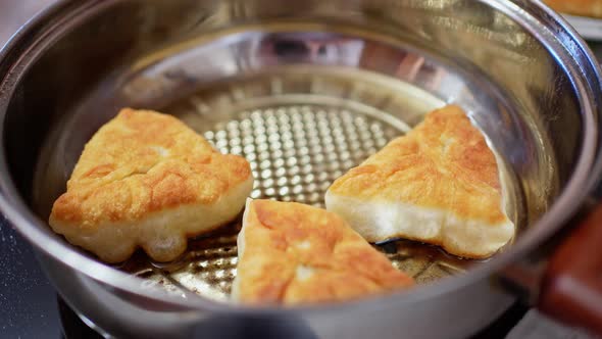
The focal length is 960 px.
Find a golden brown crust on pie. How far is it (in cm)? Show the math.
Pixel: (142, 178)
Opposite edges: (52, 208), (242, 157)
Size in the image = sqrt((242 - 52)**2 + (208 - 157)**2) = 197 px
Physical size ~ 8.5 cm
Distance = focal length * physical size / size in the image = 960 * 8.5 / 197 = 41.4 cm
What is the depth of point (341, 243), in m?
0.386
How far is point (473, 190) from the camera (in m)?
0.407
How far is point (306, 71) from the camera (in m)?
0.511
